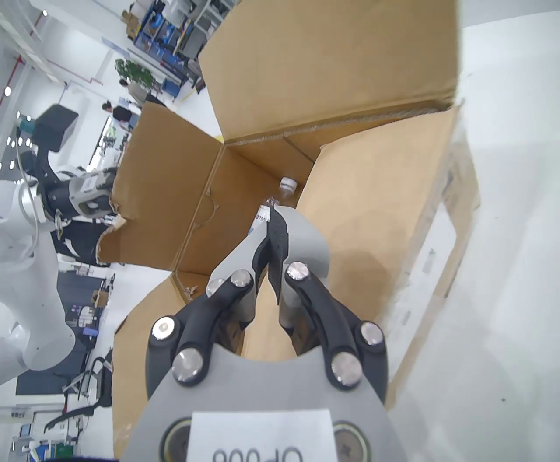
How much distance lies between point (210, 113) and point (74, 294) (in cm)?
459.4

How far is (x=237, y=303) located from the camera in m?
0.079

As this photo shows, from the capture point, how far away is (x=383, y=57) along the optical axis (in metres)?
0.116

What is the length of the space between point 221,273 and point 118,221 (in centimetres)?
28.8

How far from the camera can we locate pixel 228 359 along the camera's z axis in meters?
0.060

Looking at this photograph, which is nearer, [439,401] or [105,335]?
[439,401]

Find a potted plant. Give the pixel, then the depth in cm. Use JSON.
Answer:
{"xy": [135, 72], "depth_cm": 526.7}

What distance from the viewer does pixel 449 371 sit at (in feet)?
0.596

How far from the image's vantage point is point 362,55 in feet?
0.407

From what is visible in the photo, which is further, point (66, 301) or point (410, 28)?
point (66, 301)

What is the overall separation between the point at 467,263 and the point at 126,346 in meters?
0.414

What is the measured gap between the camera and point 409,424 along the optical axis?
0.190 meters

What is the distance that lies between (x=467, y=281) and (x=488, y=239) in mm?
46

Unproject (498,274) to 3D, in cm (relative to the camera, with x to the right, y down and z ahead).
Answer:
(20.8, 4.8, 17.7)

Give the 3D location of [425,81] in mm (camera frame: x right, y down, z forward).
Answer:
(82, -76, 106)

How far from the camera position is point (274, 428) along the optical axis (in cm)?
4.7

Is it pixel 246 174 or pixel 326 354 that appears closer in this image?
pixel 326 354

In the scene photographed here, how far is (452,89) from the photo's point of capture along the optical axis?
99 mm
